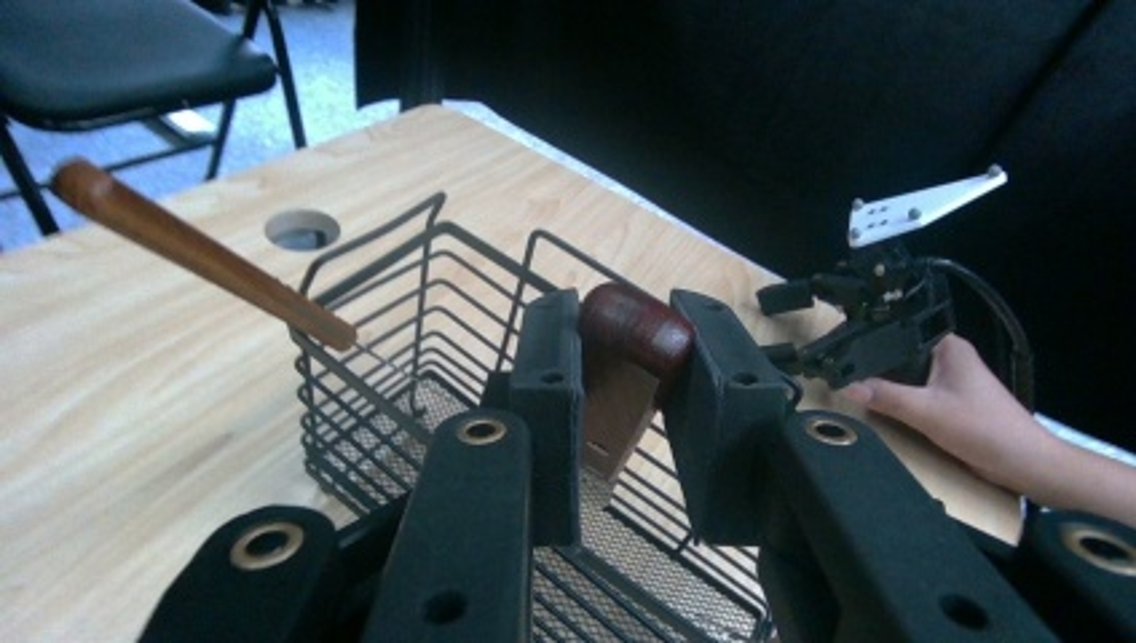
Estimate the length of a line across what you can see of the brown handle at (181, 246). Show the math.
True size ~ 9.2 cm
Endpoints: (60, 172), (345, 346)
Apparent size = sqrt((345 - 60)**2 + (346 - 172)**2) = 334 px
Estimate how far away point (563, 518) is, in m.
0.082
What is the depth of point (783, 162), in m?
1.208
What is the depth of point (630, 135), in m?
1.391
